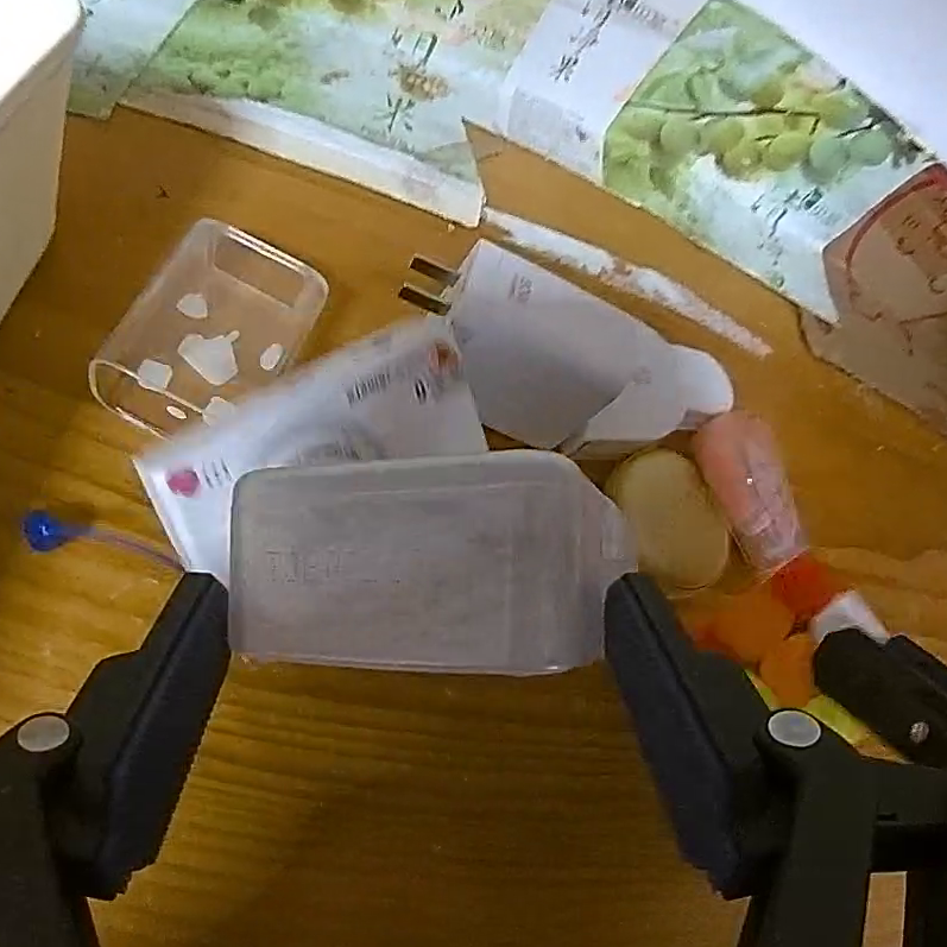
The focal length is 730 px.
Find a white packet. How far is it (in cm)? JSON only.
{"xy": [316, 425], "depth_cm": 16.4}
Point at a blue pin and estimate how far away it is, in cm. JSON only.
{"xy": [43, 529], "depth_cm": 17.8}
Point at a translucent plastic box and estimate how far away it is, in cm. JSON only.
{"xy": [411, 562], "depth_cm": 11.4}
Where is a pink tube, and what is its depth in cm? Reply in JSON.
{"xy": [750, 485], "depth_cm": 24.6}
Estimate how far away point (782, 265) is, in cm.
35.9
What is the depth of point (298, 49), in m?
0.302
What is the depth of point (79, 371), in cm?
20.3
